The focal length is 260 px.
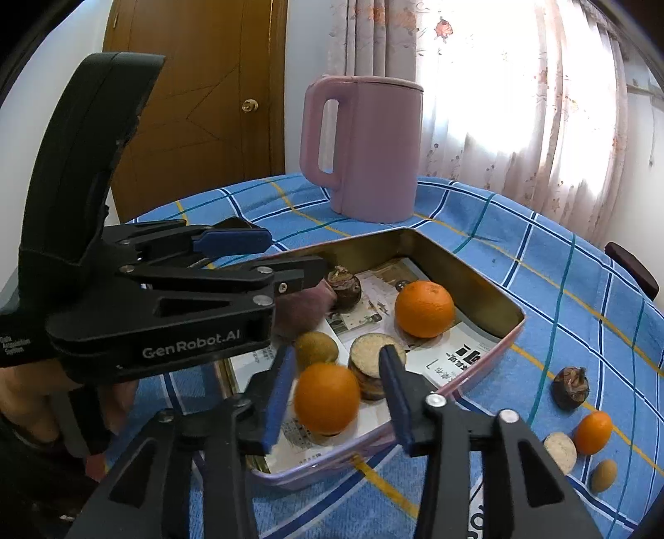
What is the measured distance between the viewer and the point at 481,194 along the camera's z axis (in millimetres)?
347

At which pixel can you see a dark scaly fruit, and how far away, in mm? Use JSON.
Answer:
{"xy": [344, 287], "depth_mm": 202}

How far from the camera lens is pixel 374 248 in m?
0.240

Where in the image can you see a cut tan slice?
[375, 365]

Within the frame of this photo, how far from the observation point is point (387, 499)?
98 mm

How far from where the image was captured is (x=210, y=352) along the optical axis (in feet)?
0.239

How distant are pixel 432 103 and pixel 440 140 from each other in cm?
16.4

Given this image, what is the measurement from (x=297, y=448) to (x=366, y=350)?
0.231 feet

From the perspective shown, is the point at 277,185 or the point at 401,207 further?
the point at 277,185

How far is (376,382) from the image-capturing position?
0.133 m

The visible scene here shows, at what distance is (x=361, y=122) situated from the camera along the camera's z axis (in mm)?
287

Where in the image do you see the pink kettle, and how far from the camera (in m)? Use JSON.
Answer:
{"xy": [365, 149], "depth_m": 0.307}

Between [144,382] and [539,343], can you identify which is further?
[539,343]

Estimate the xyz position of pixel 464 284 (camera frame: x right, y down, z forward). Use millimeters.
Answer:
(112, -1, 201)

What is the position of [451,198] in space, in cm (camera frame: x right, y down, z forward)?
(19.5, -14.5, 37.6)

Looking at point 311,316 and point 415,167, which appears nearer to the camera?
point 311,316

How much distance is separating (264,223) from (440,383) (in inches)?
11.59

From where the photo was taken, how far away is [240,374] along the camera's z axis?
0.157 m

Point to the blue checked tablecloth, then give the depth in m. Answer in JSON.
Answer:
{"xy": [539, 290], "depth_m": 0.241}

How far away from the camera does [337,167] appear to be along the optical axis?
0.343 meters

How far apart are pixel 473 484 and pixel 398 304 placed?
140 mm

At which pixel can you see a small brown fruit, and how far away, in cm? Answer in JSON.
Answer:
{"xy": [317, 347], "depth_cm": 15.4}
